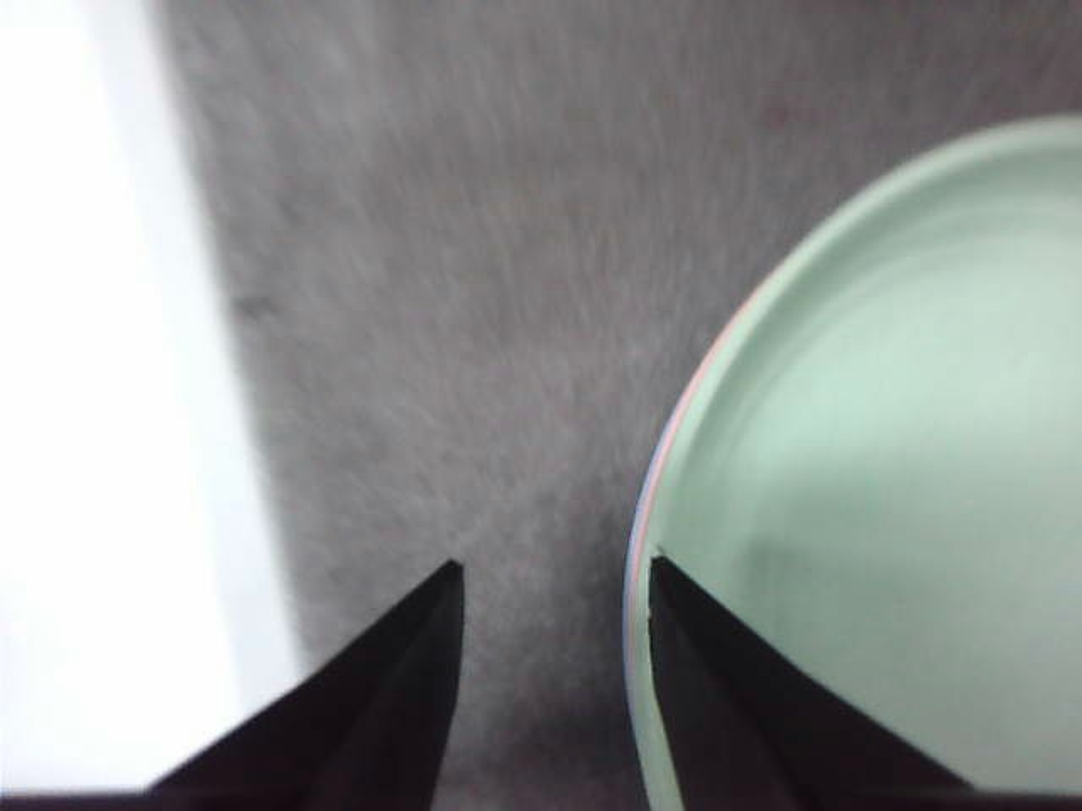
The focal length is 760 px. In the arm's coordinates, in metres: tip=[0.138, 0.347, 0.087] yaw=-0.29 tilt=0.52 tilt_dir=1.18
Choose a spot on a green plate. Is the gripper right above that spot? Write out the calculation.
Green plate: pixel (866, 473)
Spot straight below the gripper: (540, 561)
Error right in the image ≈ 0.071 m
Error up in the image ≈ 0.021 m
Image right, in the arm's axes = (cos(yaw), sin(yaw)) = (cos(-0.29), sin(-0.29)) = (0.958, -0.286)
Image up, in the arm's axes = (-sin(yaw), cos(yaw)) = (0.286, 0.958)
Move = error right × image right + error up × image up = 0.071 × (0.958, -0.286) + 0.021 × (0.286, 0.958) = (0.074, 0.000) m
New position = tip + move = (0.138, 0.347) + (0.074, 0.000) = (0.212, 0.347) m
Length of the move = √(0.074² + 0.000²) = 0.074 m
Lined up (within 0.02 m)? 0.074 ≥ 0.02, so no
